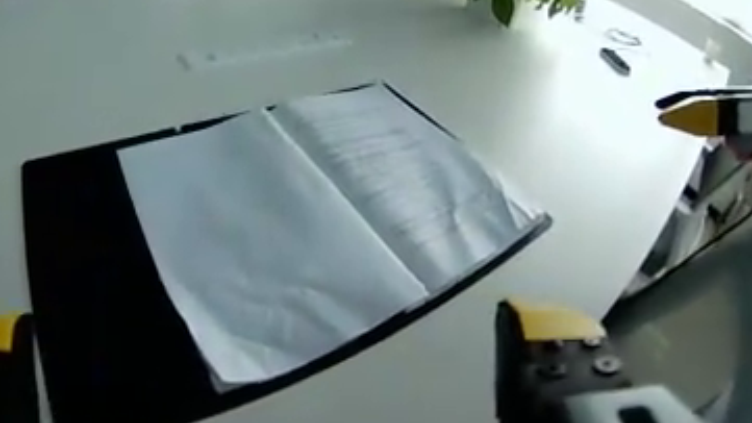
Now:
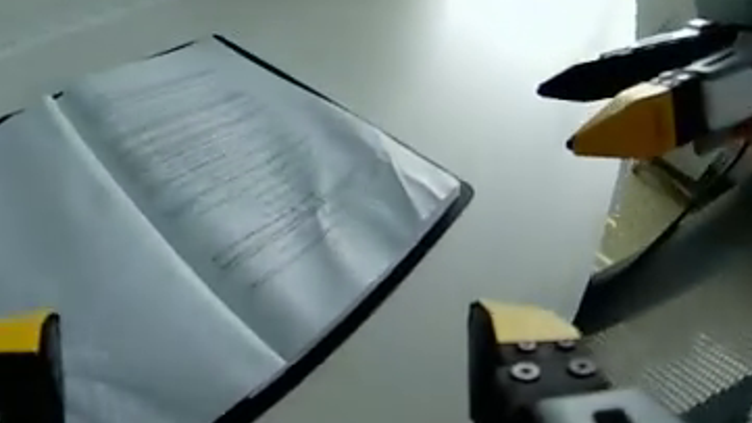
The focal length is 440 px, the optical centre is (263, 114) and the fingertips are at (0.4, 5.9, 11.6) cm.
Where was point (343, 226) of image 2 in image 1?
[468, 223]
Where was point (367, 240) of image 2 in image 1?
[483, 234]
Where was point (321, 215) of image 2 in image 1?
[456, 215]
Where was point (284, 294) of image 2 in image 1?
[431, 255]
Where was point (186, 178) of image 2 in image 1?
[372, 179]
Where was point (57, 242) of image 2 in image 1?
[285, 207]
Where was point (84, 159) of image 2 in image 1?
[299, 156]
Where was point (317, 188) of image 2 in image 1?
[454, 199]
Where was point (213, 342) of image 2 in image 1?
[388, 274]
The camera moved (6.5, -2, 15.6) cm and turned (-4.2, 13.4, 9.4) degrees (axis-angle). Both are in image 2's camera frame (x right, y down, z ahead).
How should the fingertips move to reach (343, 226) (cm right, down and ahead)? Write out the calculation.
In image 1: (468, 223)
Lens distortion: too large to triangulate
Depth by eye ≈ 26.4 cm
Right of the camera ≈ 5.0 cm
Down from the camera ≈ 7.0 cm
From the fingertips = (right, down, depth) - fingertips = (5.0, 7.0, 26.4) - (0.4, 5.9, 11.6) = (4.6, 1.1, 14.8) cm
Would closing now pinch that exact spot? no
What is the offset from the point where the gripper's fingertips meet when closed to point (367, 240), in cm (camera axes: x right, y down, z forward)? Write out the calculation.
In image 1: (483, 234)
Lens distortion: too large to triangulate
Depth by eye ≈ 25.5 cm
Right of the camera ≈ 6.3 cm
Down from the camera ≈ 7.7 cm
From the fingertips = (right, down, depth) - fingertips = (6.3, 7.7, 25.5) - (0.4, 5.9, 11.6) = (5.9, 1.8, 13.9) cm
Would closing now pinch that exact spot? no
